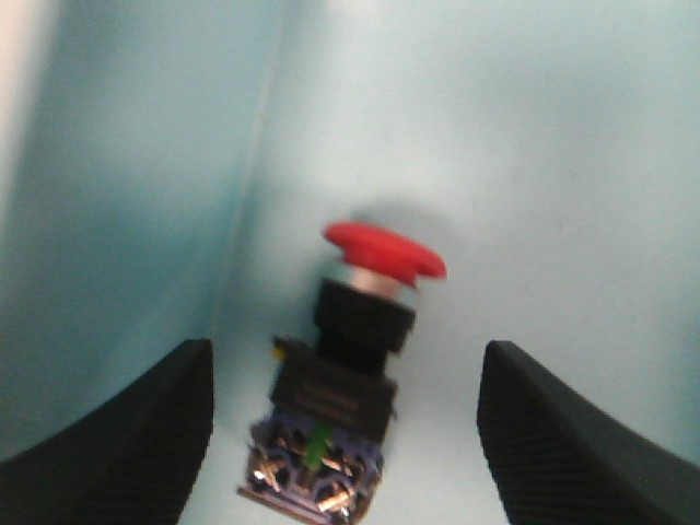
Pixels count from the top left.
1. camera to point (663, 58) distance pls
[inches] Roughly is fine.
8 inches
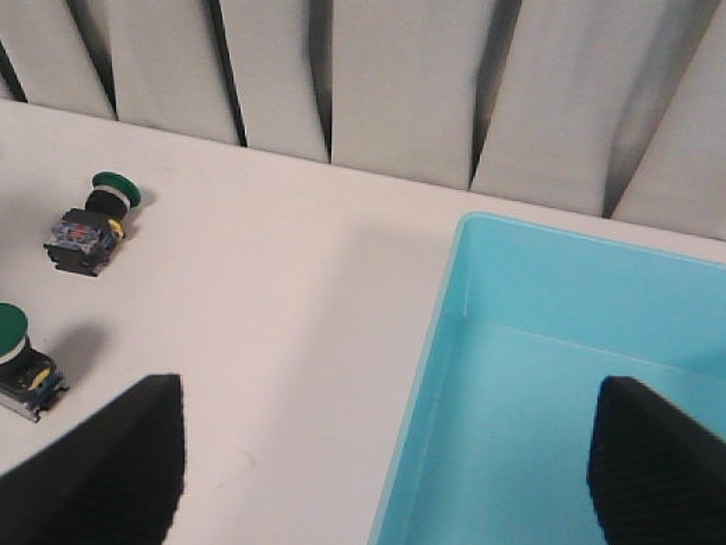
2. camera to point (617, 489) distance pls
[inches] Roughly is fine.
4 inches
